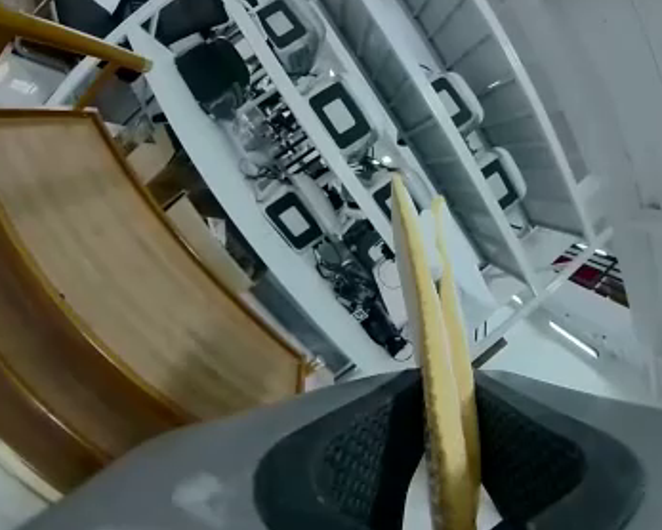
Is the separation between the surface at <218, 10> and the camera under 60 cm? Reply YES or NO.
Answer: NO.
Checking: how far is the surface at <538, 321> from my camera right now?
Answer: Approx. 465.8 cm.
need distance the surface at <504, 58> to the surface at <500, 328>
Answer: Approx. 123.3 cm.
